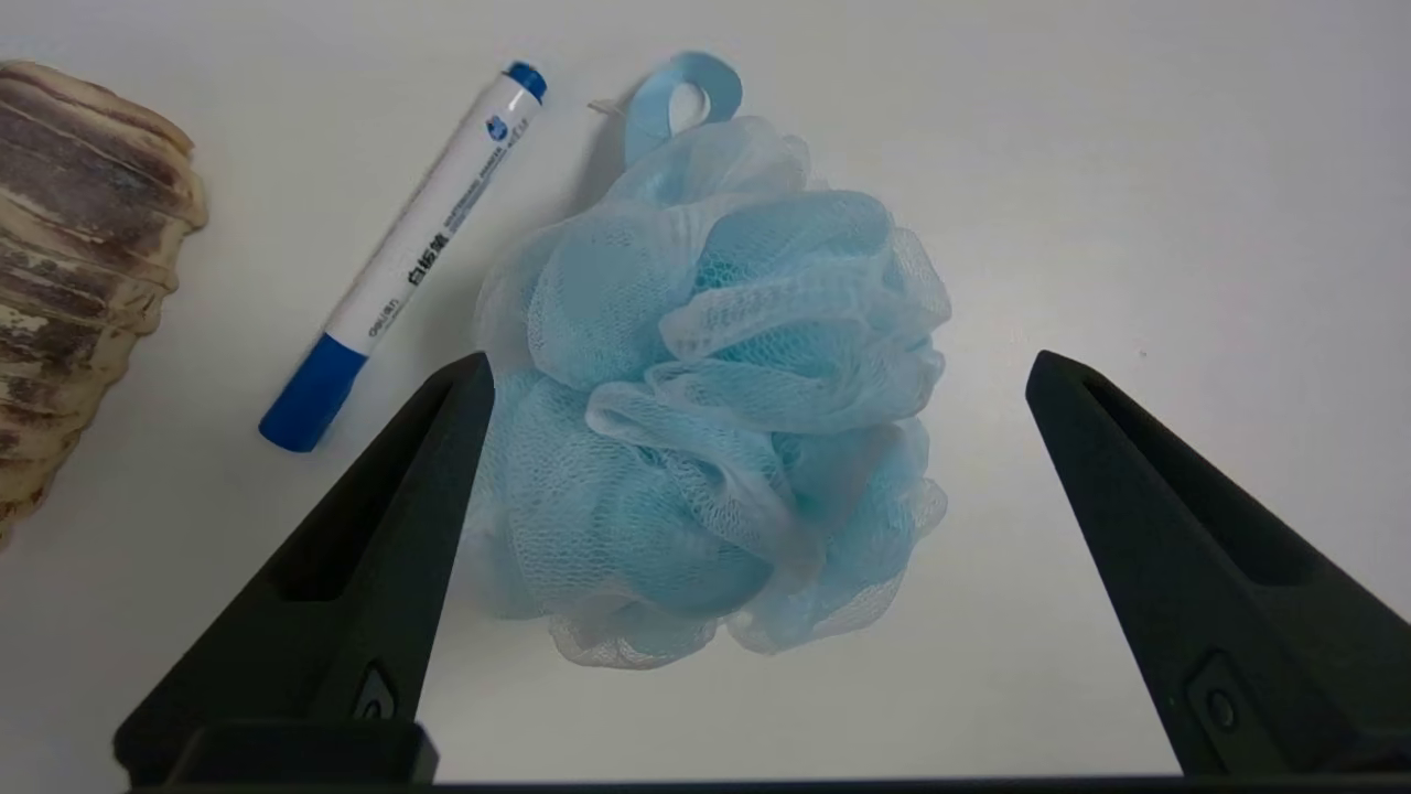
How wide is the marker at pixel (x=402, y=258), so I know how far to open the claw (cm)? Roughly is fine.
2cm
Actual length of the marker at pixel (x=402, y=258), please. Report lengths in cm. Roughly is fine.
16cm
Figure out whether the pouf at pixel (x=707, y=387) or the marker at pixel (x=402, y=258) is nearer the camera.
the pouf
